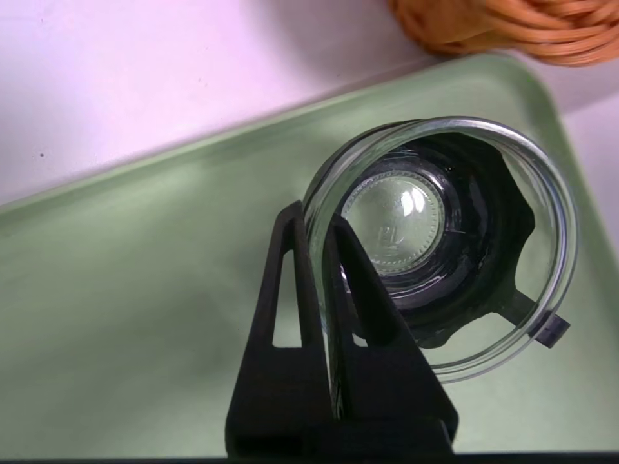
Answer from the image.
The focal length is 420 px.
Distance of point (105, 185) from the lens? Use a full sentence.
Relative to the camera, point (105, 185) sits at a depth of 16.4 centimetres.

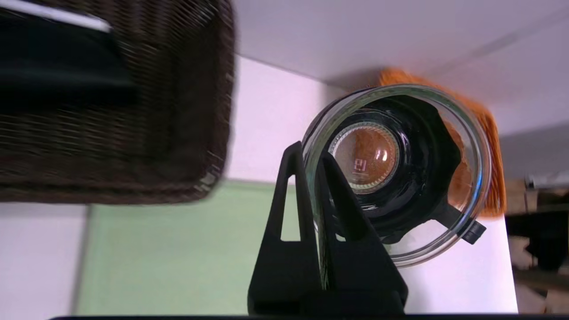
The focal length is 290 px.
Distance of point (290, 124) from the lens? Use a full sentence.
Relative to the camera, point (290, 124) sits at a depth of 40.1 centimetres.

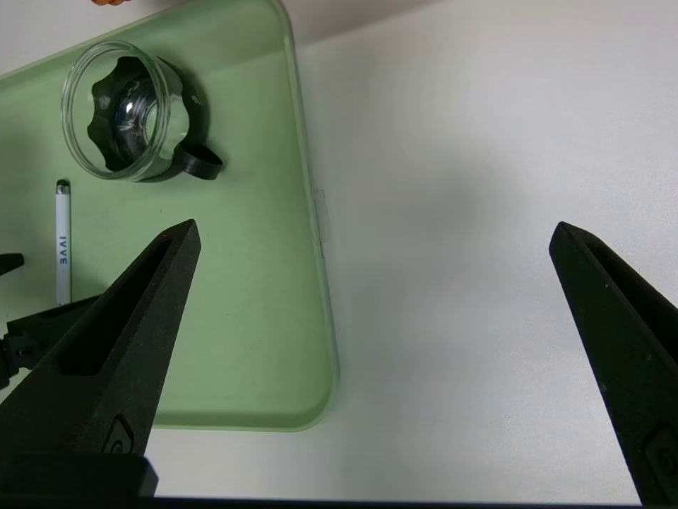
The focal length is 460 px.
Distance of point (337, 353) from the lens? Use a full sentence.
Relative to the camera, point (337, 353) sits at a depth of 27.5 centimetres.

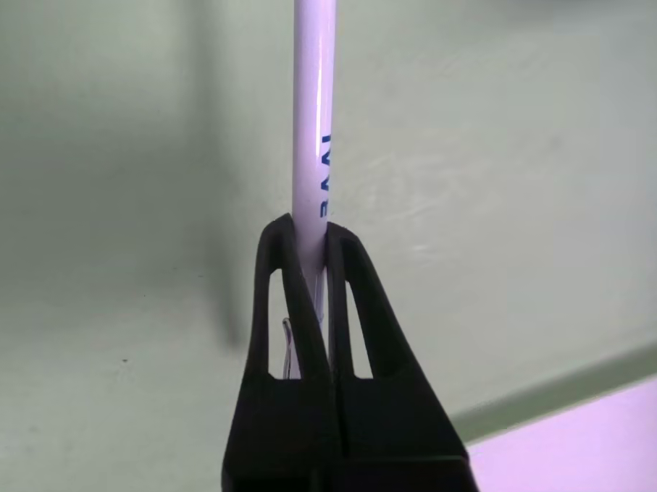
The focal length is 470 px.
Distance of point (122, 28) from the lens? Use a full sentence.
Relative to the camera, point (122, 28) sits at a depth of 14.2 centimetres.

